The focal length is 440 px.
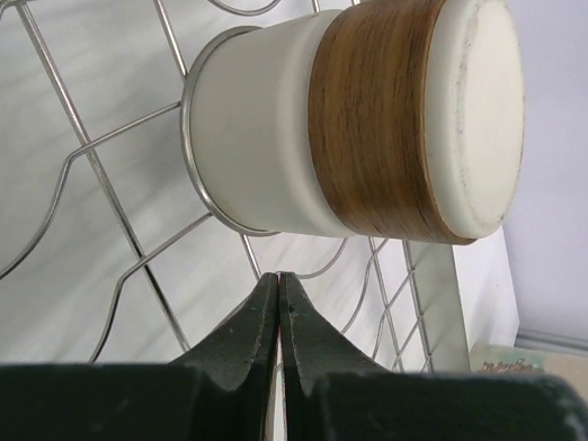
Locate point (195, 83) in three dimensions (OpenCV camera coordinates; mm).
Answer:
(-32, -44, 141)

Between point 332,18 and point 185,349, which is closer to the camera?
point 332,18

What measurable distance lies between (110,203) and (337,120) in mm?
104

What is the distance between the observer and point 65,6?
0.519 feet

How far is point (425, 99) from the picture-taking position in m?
0.099

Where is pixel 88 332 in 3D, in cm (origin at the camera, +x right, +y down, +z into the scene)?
(-8.0, 4.4, 17.0)

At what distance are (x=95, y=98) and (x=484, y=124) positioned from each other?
139 mm

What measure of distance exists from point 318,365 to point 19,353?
0.417 ft

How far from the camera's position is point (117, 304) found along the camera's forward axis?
179 mm

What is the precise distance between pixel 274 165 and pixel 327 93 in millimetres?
25

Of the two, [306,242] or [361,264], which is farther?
[361,264]

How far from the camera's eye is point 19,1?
0.481 ft

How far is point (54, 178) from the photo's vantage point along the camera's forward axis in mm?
158

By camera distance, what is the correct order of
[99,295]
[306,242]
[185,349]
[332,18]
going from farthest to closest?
[306,242], [185,349], [99,295], [332,18]

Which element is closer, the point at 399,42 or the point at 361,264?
the point at 399,42

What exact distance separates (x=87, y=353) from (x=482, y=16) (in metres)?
0.174

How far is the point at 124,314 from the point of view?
0.595 ft

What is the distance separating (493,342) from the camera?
2.094 feet

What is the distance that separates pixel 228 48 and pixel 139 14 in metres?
0.066

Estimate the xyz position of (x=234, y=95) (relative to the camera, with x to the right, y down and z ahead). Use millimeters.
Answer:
(-17, -37, 130)

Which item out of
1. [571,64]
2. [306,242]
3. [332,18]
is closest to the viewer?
[332,18]

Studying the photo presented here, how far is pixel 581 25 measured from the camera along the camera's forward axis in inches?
17.16

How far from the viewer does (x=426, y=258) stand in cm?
28.1
